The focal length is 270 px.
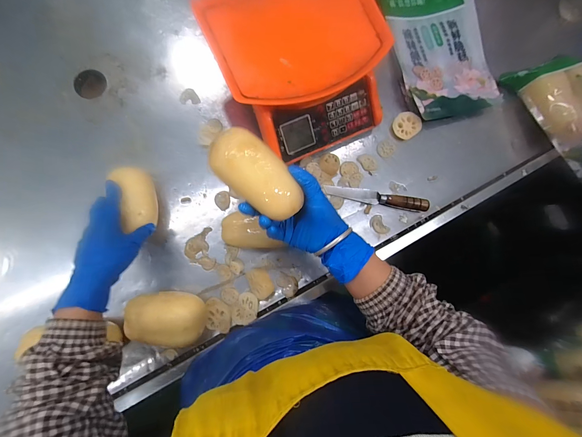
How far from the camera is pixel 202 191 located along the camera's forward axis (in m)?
0.508

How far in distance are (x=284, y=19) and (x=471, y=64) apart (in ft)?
1.418

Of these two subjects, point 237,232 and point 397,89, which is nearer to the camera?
point 237,232

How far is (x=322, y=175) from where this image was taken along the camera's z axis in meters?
0.527

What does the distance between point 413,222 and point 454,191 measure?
4.51 inches

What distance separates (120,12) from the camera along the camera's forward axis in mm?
532

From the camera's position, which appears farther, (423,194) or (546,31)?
(546,31)

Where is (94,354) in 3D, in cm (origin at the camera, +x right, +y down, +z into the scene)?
(-22.3, 15.4, 30.5)

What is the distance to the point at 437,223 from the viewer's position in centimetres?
52.3

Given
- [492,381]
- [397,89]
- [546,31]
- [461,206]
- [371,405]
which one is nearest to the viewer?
[371,405]

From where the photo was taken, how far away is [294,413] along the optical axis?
0.598 feet

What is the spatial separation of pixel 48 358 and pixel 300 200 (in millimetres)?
318

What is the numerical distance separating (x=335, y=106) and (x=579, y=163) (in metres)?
0.513

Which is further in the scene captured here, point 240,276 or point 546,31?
point 546,31

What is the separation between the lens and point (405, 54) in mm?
570

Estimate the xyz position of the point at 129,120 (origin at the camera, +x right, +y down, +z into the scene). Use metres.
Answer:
(-0.305, -0.184, 0.506)

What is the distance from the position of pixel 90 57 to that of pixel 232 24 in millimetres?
308

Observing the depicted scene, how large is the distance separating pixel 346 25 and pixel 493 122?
1.315 ft

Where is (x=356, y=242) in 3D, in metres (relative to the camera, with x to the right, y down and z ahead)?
(0.087, 0.032, 0.359)

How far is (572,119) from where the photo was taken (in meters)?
0.543

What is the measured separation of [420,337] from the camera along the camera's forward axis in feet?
1.028

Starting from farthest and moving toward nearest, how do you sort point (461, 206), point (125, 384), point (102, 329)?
1. point (461, 206)
2. point (125, 384)
3. point (102, 329)

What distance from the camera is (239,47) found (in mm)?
423
